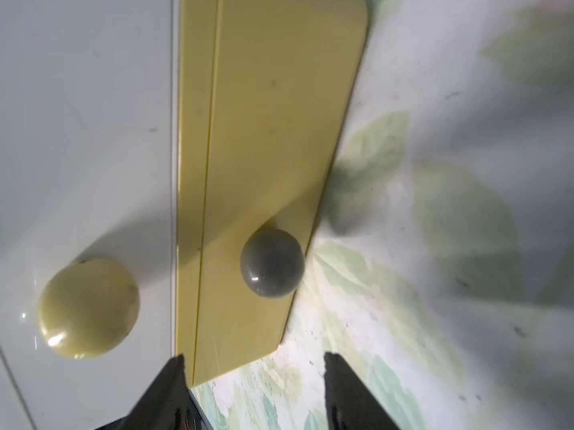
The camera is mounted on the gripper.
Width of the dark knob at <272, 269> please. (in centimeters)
2.8 centimeters
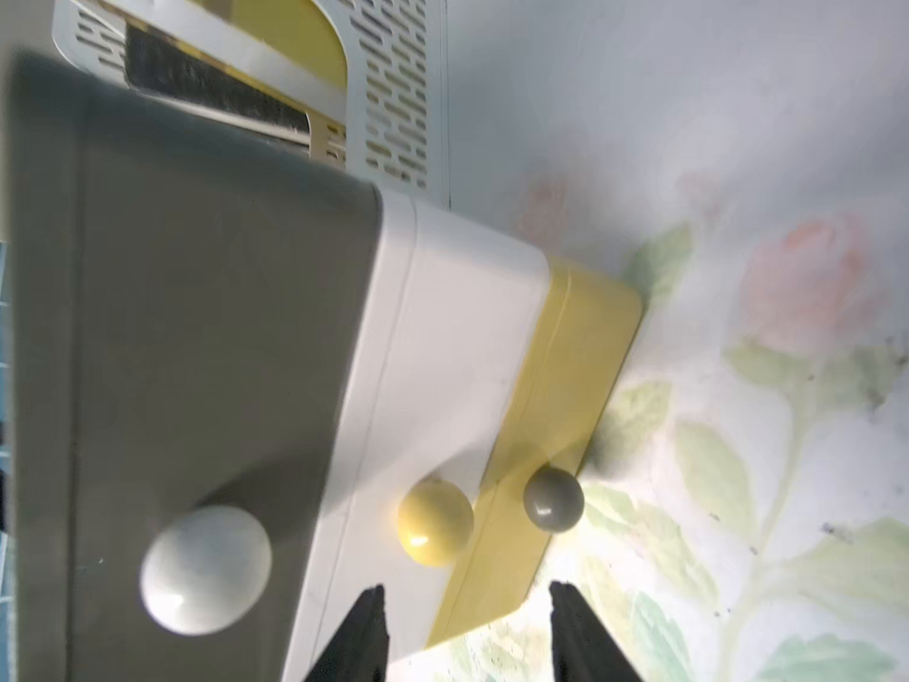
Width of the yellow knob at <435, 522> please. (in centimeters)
2.8 centimeters
